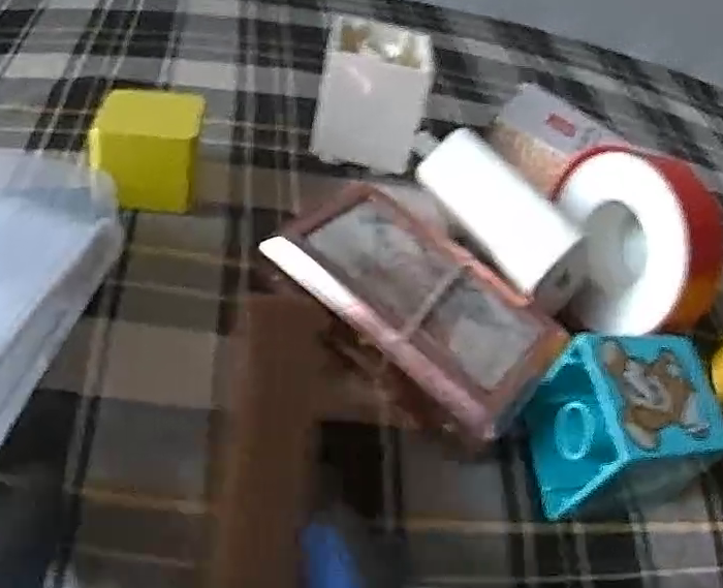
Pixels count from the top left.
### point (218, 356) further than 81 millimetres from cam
Yes.

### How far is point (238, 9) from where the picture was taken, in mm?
Depth: 281 millimetres.

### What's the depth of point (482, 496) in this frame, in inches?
Point (482, 496) sits about 5.5 inches away.

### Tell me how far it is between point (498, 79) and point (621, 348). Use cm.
My estimate is 18.7 centimetres.

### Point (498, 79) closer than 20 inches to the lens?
Yes.

